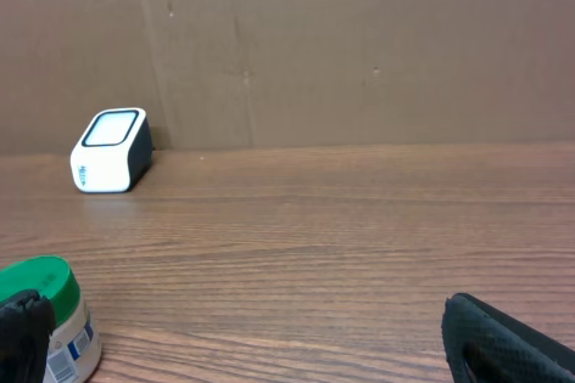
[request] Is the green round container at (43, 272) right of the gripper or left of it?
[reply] The green round container at (43, 272)? left.
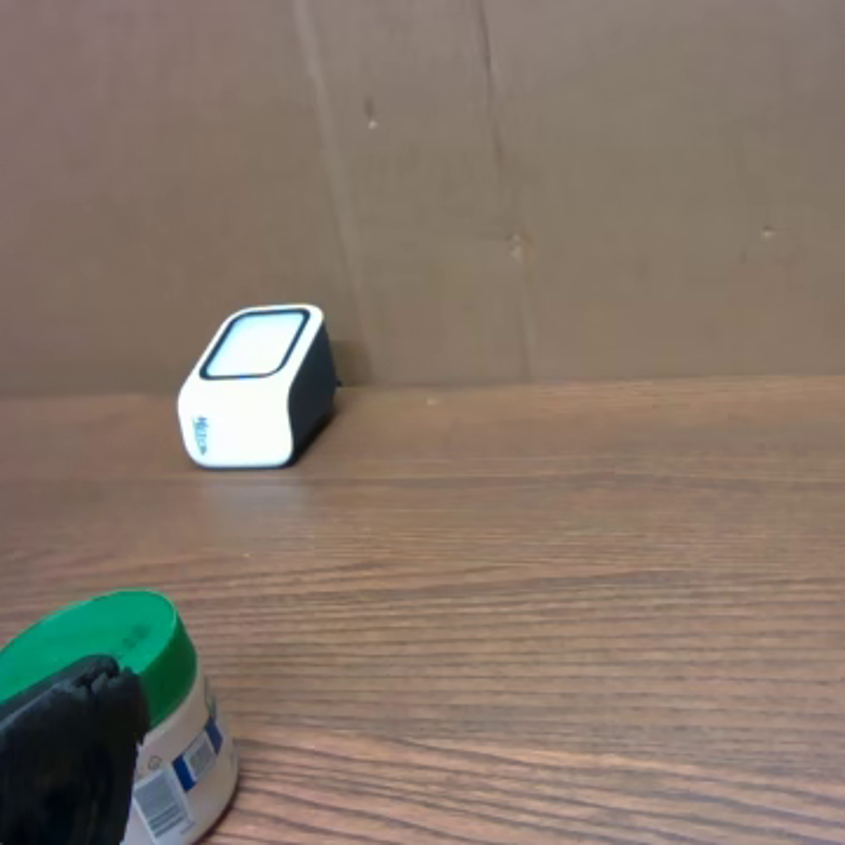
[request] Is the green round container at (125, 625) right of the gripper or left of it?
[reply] The green round container at (125, 625)? left.
